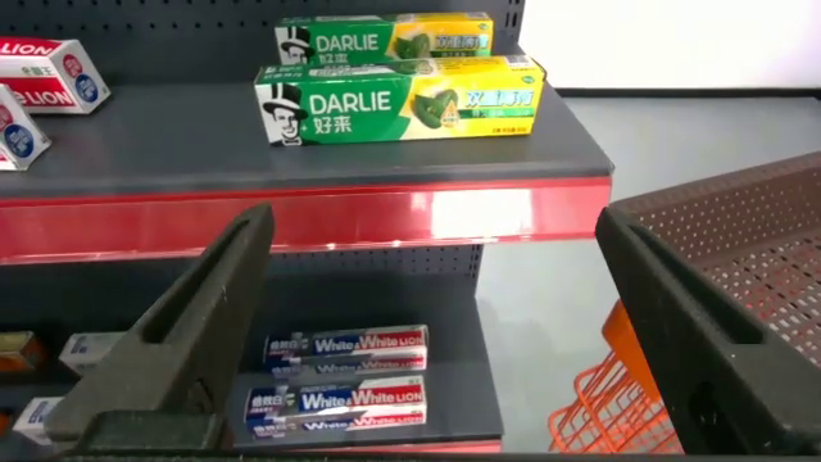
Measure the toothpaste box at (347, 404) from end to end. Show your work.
Actual size ≈ 24.1 cm
Endpoints: (246, 414), (425, 398)
Size in the image = √((425 − 246)² + (414 − 398)²) = 180 px
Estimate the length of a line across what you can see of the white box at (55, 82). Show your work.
Actual size ≈ 5.3 cm
Endpoints: (55, 41), (55, 113)
Size in the image = 113 − 41 = 72 px
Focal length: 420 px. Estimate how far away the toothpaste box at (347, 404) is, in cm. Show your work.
Distance from the camera = focal length × actual size ÷ size in the image = 420 × 24.1 ÷ 180 = 56.2 cm
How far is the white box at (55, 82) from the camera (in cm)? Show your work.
Distance from the camera = focal length × actual size ÷ size in the image = 420 × 5.3 ÷ 72 = 30.9 cm
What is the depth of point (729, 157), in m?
2.257
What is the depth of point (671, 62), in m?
2.793
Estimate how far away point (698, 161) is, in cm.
225.7
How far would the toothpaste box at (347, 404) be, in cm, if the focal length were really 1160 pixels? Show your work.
Distance from the camera = focal length × actual size ÷ size in the image = 1160 × 24.1 ÷ 180 = 155.3 cm
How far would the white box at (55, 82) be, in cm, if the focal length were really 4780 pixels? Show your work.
Distance from the camera = focal length × actual size ÷ size in the image = 4780 × 5.3 ÷ 72 = 351.9 cm
